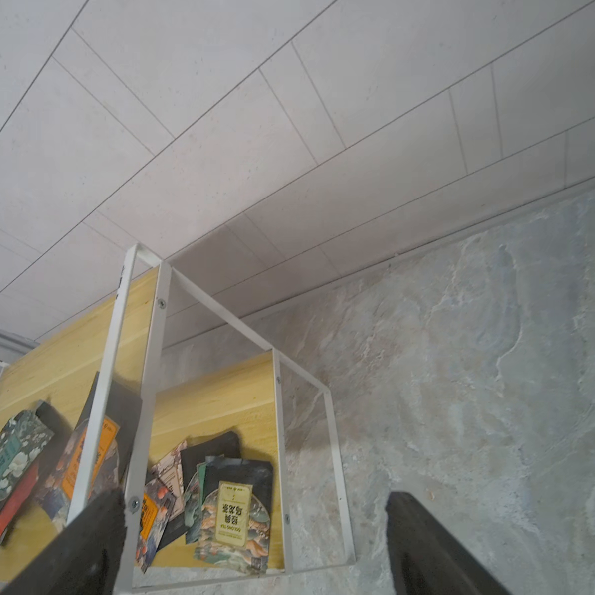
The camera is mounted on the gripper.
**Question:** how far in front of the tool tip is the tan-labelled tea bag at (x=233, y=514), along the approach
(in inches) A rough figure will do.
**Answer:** 6 in

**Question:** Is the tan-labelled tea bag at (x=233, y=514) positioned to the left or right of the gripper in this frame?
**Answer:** left

